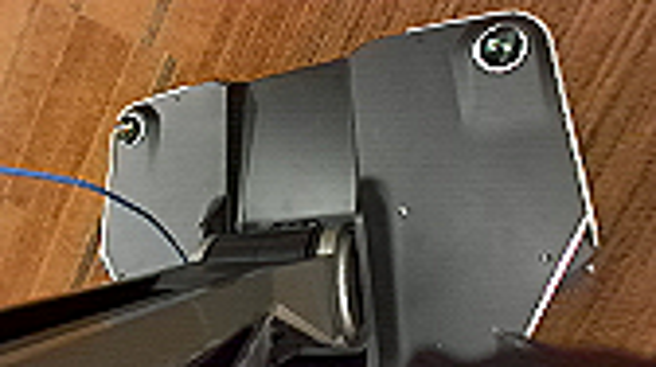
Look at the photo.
Depth reading at point column 447, row 115? Reply in plain English.
From where the picture was taken, point column 447, row 115 is about 40.3 cm away.

Next, the distance between point column 447, row 115 and point column 447, row 142. Reply in plain English.
The distance from point column 447, row 115 to point column 447, row 142 is 3.2 cm.

i need the depth for point column 482, row 72
Reply in plain English.
By my estimate, point column 482, row 72 is 39.8 cm from the camera.

I'm trying to tell which is farther from the camera, point column 216, row 103 or point column 72, row 314. Reply in plain English.
Between point column 216, row 103 and point column 72, row 314, the object deeper in the scene is point column 216, row 103.

